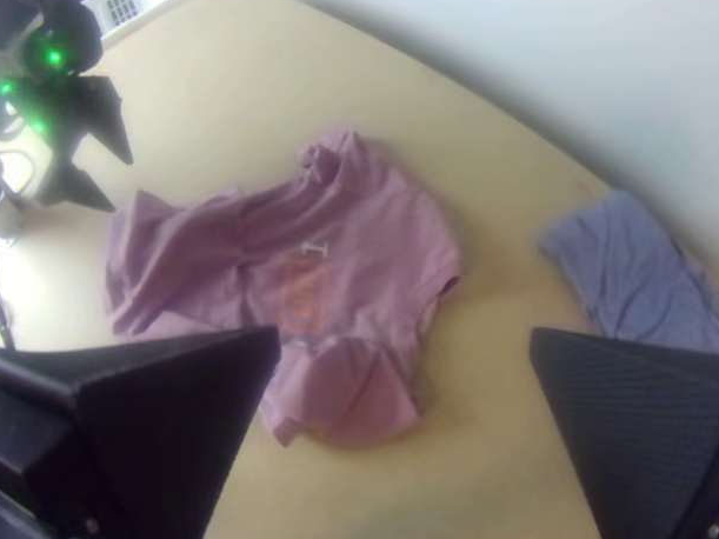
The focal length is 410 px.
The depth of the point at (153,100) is 0.57 m.
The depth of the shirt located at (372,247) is 0.47 m.
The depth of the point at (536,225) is 0.48 m.
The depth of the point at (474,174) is 0.51 m.
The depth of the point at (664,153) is 0.56 m.
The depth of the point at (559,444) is 0.37 m.
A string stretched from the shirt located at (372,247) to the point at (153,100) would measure 0.45 m.
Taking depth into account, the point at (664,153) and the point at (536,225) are 0.36 m apart.
